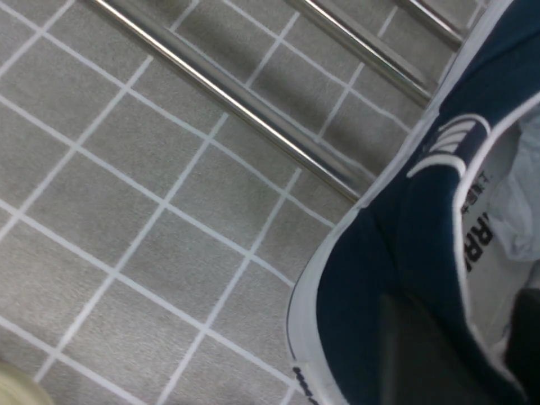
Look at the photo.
[INFO] the spot at pixel (230, 369) distance from viewpoint: 224 mm
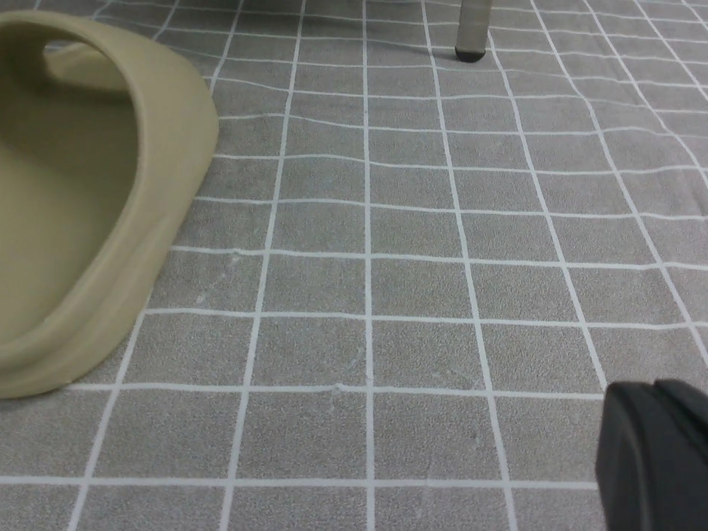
[INFO] the spot at pixel (507, 351) distance from viewpoint: 283 mm
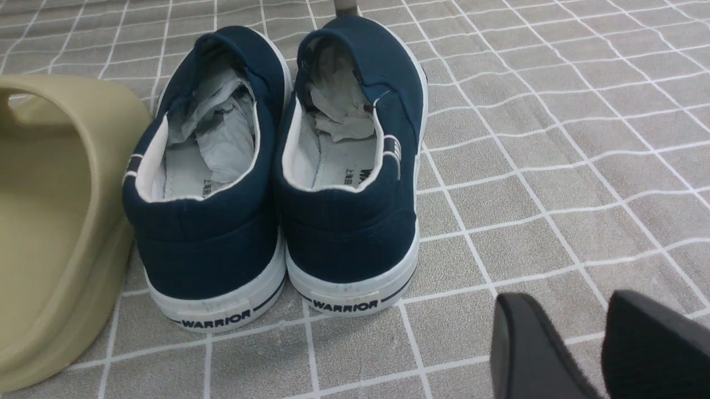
[INFO] the spot at pixel (201, 99) distance from viewpoint: 290 mm
